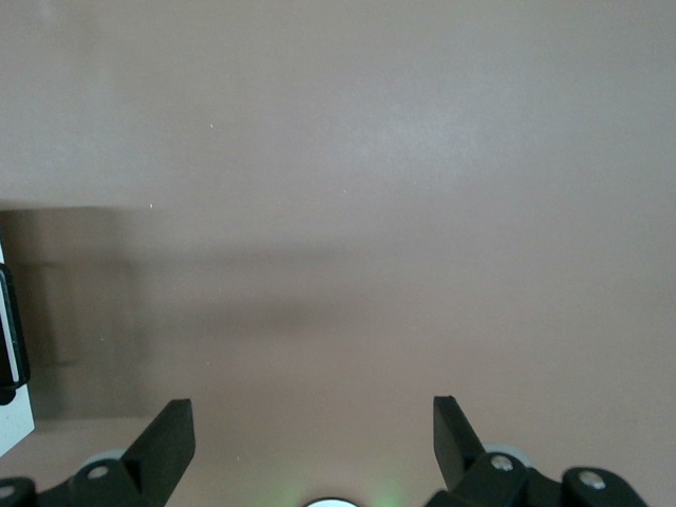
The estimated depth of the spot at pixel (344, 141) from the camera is 23.6 in.
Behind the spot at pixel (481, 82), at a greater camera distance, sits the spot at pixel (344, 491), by 4.8 in.
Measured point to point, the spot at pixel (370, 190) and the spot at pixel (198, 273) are 11.7 in apart.
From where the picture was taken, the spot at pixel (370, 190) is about 24.0 in away.
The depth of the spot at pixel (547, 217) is 23.9 in.
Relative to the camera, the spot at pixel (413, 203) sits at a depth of 24.1 in.
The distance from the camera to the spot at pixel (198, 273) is 25.2 in.
